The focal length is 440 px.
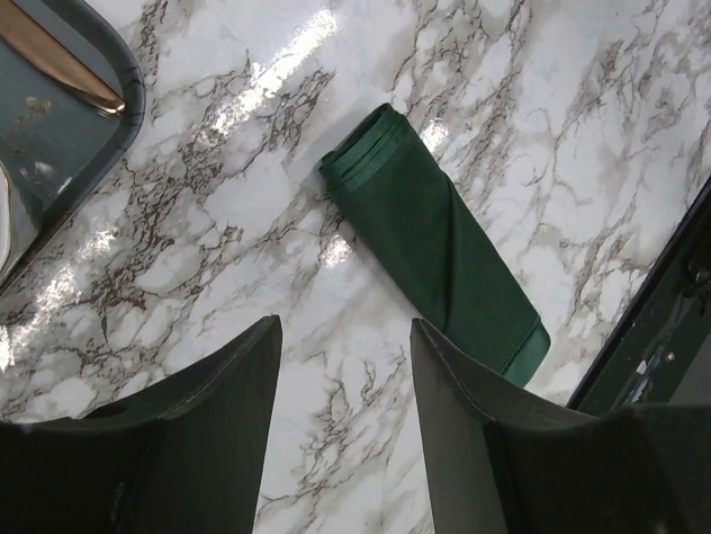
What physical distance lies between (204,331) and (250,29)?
0.19 metres

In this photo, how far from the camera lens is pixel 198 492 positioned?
7.7 cm

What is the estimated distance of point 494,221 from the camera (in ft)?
1.22

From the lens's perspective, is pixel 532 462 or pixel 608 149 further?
pixel 608 149

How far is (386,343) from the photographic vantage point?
33.7 centimetres

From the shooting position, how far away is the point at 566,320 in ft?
1.38

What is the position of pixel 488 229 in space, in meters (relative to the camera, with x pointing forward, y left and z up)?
(0.369, -0.112, 0.032)

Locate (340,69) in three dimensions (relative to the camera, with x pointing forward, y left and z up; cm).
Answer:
(30.0, 1.0, 13.4)

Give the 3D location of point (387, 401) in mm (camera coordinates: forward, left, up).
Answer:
(343, -25, -105)

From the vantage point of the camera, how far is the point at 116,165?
0.818 feet

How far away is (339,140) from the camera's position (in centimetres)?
30.5

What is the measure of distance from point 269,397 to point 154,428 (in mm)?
71

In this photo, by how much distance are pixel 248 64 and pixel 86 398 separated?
22.2cm

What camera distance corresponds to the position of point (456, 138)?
0.35m

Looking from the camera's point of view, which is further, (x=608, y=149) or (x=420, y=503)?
(x=608, y=149)

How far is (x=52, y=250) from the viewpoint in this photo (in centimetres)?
24.0

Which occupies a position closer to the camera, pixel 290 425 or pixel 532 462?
pixel 532 462

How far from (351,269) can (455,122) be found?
0.14 metres

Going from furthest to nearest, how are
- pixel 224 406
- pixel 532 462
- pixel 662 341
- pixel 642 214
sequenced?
pixel 662 341, pixel 642 214, pixel 224 406, pixel 532 462

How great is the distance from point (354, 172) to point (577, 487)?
248 mm

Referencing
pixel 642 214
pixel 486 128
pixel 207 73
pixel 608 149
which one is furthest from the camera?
pixel 642 214

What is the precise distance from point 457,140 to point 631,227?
0.24 m

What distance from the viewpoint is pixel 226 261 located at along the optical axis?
0.28 metres
